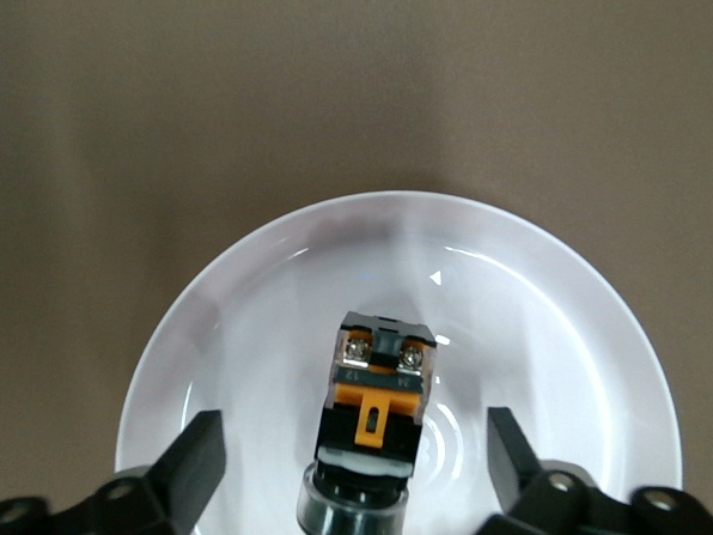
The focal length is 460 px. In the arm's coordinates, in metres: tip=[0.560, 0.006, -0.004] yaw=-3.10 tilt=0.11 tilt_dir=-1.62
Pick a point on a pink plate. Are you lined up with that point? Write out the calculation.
Pink plate: at (550, 297)
Going straight down, the gripper lands at: (355, 418)
Gap right in the image ≈ 0.068 m
Gap up in the image ≈ 0.042 m
Image right, in the arm's axes = (cos(yaw), sin(yaw)) = (cos(-3.10), sin(-3.10)) = (-0.999, -0.042)
Image up, in the arm's axes = (-sin(yaw), cos(yaw)) = (0.042, -0.999)
Move = gap right * image right + gap up * image up = 0.068 * (-0.999, -0.042) + 0.042 * (0.042, -0.999) = (-0.066, -0.045) m
New position = tip + move = (0.560, 0.006) + (-0.066, -0.045) = (0.494, -0.039) m
Length of the move = sqrt((-0.066)^2 + (-0.045)^2) = 0.080 m
Lined up (within 0.02 m)? 0.080 >= 0.02, so no
